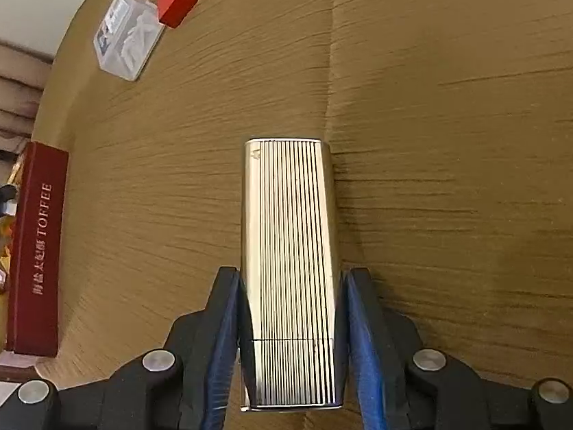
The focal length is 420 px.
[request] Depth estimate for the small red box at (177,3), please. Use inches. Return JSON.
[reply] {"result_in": 11.1}
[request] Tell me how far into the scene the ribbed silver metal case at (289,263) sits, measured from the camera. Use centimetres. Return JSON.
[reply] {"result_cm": 11.8}
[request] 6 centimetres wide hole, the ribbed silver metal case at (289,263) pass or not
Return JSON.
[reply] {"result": true}
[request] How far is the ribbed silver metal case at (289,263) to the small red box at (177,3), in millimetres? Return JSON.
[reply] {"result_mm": 239}
